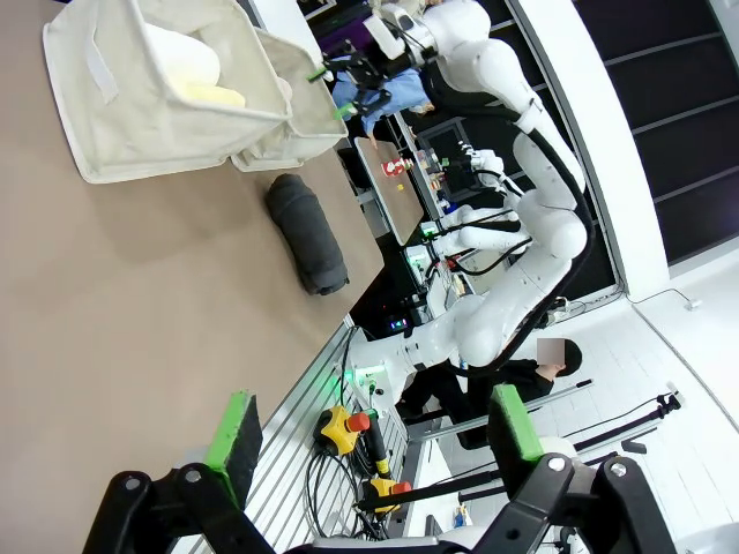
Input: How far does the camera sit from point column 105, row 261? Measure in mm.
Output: 339 mm.
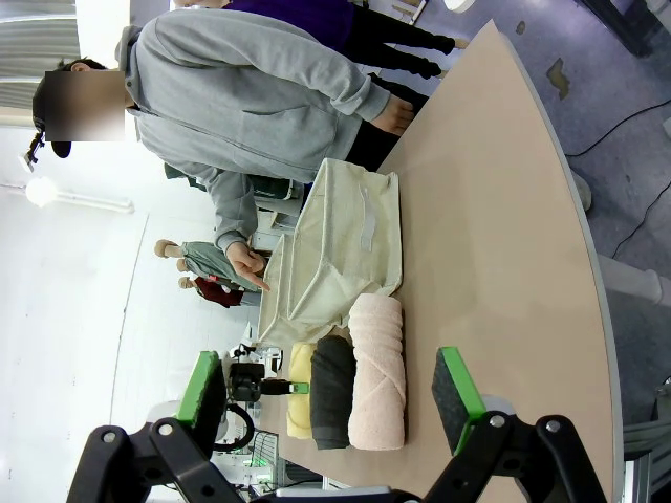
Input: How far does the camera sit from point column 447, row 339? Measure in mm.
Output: 441 mm.
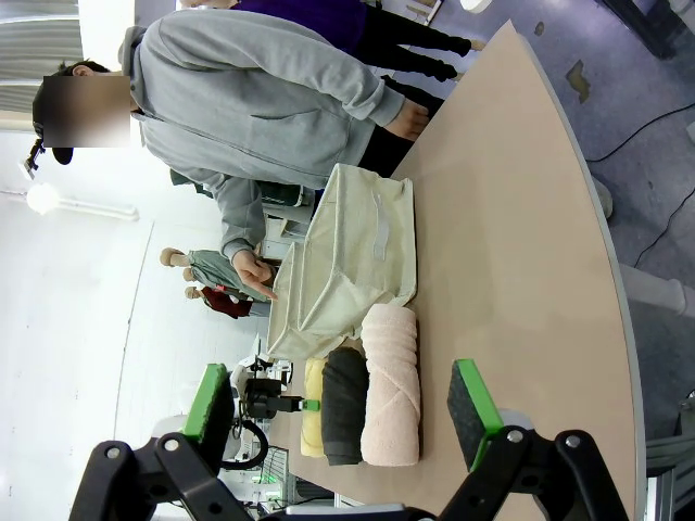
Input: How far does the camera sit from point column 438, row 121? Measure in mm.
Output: 607 mm.
